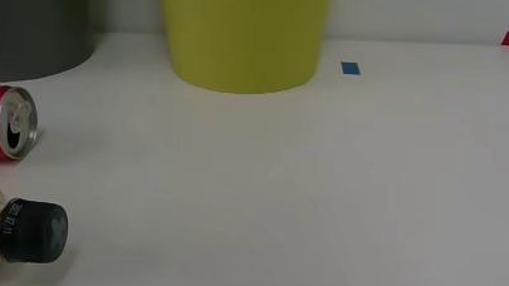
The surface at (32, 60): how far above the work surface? 18mm.
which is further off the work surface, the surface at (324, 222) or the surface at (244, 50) The surface at (244, 50).
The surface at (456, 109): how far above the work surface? 0mm.
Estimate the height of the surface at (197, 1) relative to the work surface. 87mm.
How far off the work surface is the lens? 197mm.
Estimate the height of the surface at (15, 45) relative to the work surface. 34mm.
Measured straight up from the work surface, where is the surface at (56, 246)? 28mm.
